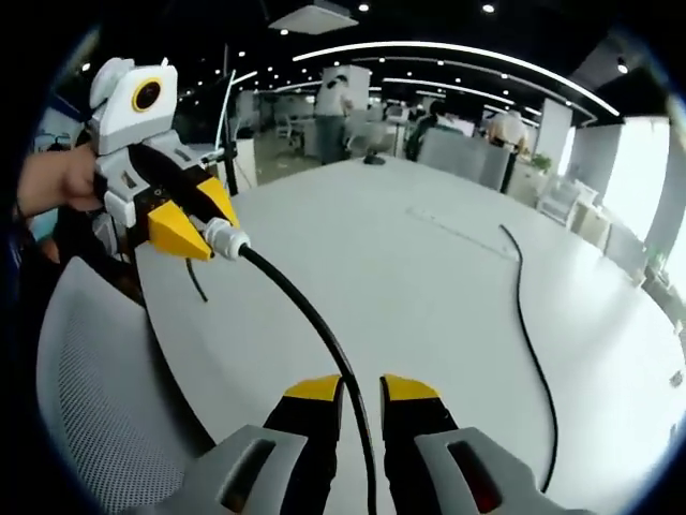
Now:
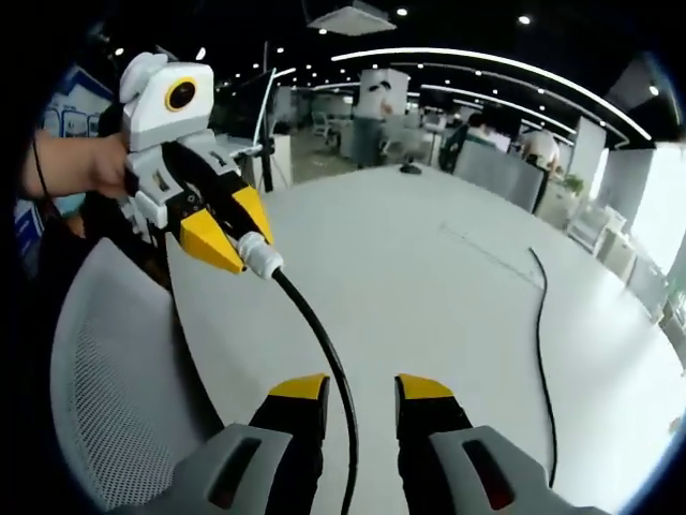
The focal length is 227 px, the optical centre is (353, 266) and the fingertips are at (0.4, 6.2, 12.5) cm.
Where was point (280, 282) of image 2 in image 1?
[250, 258]
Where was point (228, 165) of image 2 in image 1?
[192, 161]
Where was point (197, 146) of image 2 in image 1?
[162, 146]
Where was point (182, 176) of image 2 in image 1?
[149, 173]
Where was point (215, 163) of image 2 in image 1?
[180, 159]
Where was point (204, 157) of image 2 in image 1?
[168, 155]
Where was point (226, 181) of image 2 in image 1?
[191, 174]
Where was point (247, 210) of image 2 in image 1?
[212, 199]
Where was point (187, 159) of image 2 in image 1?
[152, 157]
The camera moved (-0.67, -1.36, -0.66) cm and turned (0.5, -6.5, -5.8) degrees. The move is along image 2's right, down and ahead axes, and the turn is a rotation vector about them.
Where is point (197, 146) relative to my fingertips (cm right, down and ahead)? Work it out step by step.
In image 1: (162, 146)
Lens distortion: too large to triangulate
Estimated depth ≈ 14.1 cm
Right of the camera ≈ -13.4 cm
Down from the camera ≈ -10.4 cm
From the fingertips = (right, down, depth) - fingertips = (-13.4, -10.4, 14.1) - (0.4, 6.2, 12.5) = (-13.8, -16.6, 1.6) cm
Would closing now pinch that exact spot? no
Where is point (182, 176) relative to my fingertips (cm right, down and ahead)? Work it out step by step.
In image 1: (149, 173)
Lens distortion: too large to triangulate
Estimated depth ≈ 14.5 cm
Right of the camera ≈ -14.9 cm
Down from the camera ≈ -7.9 cm
From the fingertips = (right, down, depth) - fingertips = (-14.9, -7.9, 14.5) - (0.4, 6.2, 12.5) = (-15.3, -14.1, 2.0) cm
Would closing now pinch that exact spot? no
